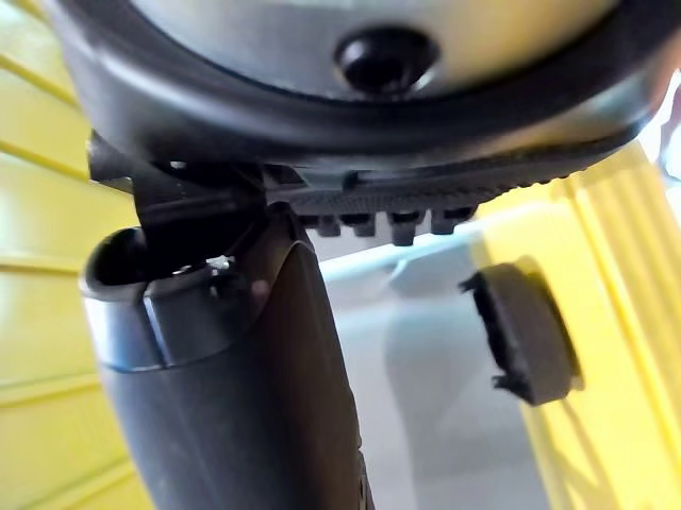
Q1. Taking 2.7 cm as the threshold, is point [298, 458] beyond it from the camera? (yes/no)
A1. yes

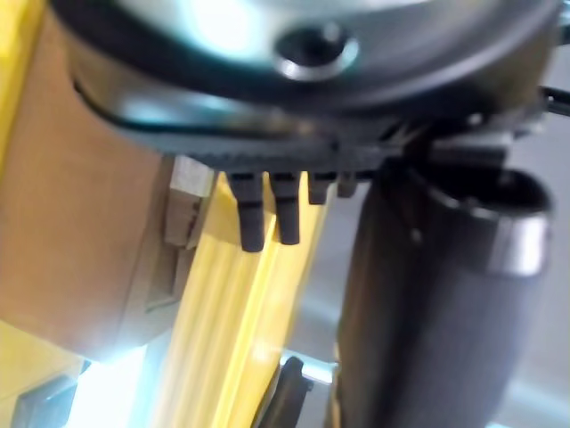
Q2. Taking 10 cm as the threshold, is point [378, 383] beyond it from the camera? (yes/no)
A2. no

